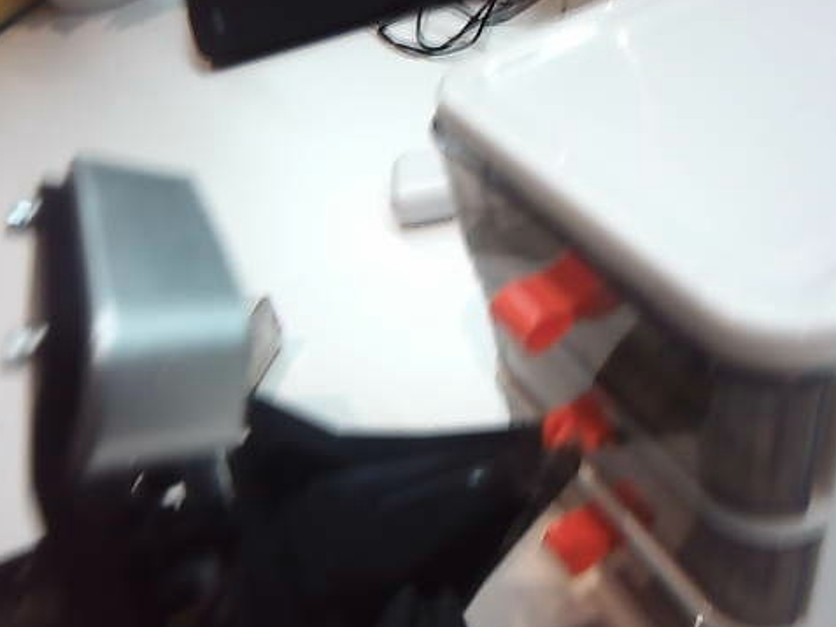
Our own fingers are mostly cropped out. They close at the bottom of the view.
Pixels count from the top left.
the drawer at (773,158) side-to-side offset relative to the gripper = Right 6 cm.
the small white oval case at (423,186) side-to-side offset relative to the gripper = Left 4 cm.
the drawer at (773,158) camera range = 16 cm.
the small white oval case at (423,186) depth along approach from the jaw tips = 34 cm.
